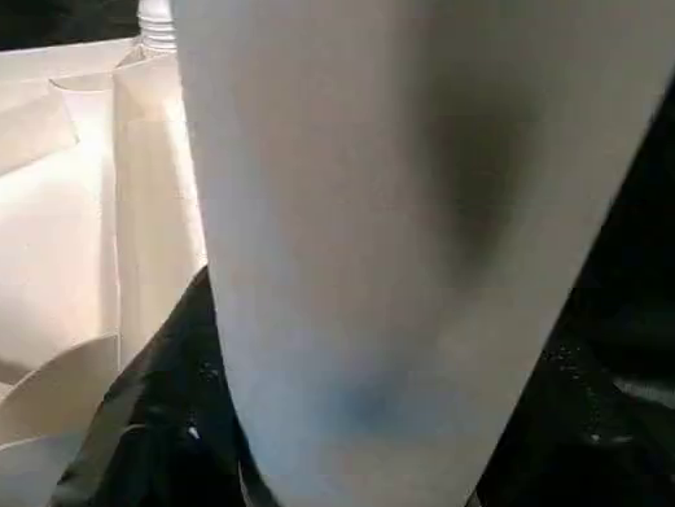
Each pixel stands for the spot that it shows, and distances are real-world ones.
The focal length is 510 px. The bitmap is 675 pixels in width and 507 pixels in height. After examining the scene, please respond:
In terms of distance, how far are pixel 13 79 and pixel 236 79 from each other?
1.103ft

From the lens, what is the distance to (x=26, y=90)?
0.297m

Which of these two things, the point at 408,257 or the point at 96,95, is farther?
the point at 96,95

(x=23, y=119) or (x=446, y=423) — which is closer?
(x=446, y=423)

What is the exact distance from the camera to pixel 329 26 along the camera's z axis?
0.134 feet

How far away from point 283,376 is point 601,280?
0.185m

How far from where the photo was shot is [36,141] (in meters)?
0.275

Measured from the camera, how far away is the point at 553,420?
6.7 centimetres

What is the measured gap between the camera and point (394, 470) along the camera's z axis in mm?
69

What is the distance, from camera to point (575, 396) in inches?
2.74

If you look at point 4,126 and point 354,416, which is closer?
point 354,416

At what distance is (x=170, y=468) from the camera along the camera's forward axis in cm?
6.2

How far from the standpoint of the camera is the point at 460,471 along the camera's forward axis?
7.2cm

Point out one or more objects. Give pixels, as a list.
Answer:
- ribbed underside (13, 195)

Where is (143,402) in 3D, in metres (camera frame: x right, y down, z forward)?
(-0.025, 0.019, 0.065)

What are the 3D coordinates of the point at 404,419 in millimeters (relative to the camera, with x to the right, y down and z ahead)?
(8, 21, 64)

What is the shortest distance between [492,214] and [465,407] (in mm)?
28
